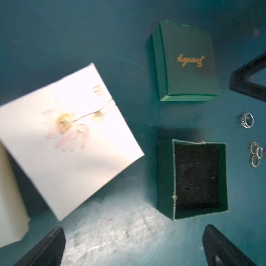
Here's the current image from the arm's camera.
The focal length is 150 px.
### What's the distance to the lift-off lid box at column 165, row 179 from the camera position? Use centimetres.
16.8 cm.

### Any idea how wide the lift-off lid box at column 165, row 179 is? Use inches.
3.5 in.

